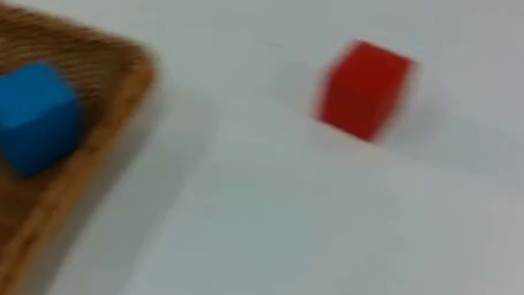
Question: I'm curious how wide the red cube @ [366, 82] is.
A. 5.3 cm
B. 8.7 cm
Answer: A

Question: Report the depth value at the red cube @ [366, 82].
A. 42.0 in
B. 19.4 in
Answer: B

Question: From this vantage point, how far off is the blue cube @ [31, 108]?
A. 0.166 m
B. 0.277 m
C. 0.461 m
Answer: C

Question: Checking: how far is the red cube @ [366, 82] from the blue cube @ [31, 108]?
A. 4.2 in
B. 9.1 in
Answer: B

